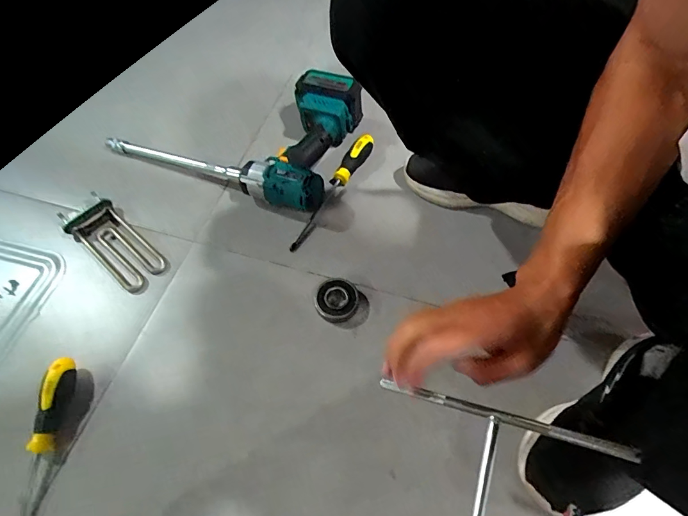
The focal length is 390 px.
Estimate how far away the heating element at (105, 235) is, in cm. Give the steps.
Edge pixels: (61, 212), (139, 293)
Actual size ≈ 17.0 cm
Apparent size = √((139 - 61)² + (293 - 212)²) = 112 px
Distance from the camera = focal length · actual size / apparent size = 390 · 17.0 / 112 = 59.2 cm
